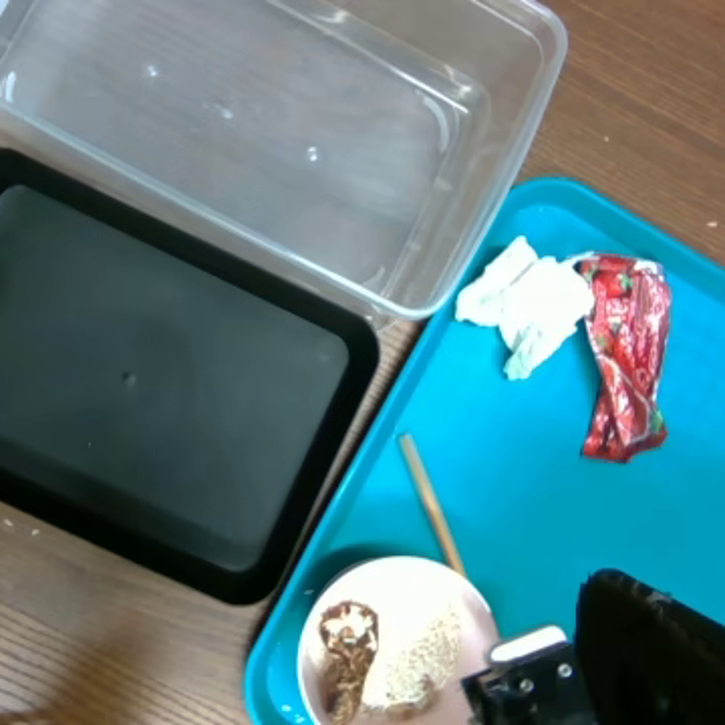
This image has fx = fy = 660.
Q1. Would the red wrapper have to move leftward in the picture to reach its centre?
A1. yes

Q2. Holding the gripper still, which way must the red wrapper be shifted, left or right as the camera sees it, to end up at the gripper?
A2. left

